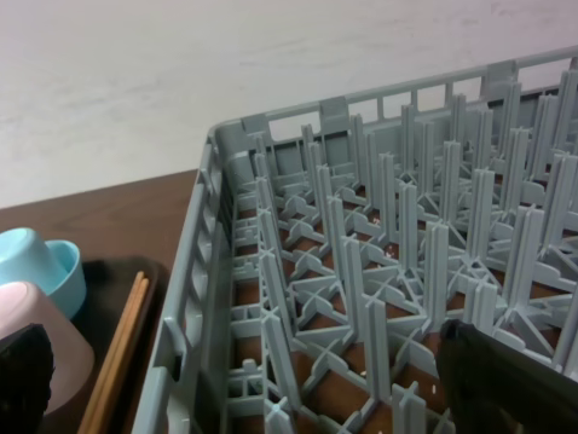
Should the hand be moved left or right to match up with the large grey plastic dishwasher rack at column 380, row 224?
right
How far into the scene is the large grey plastic dishwasher rack, counting from the camera (centimetres)? Number only.
38
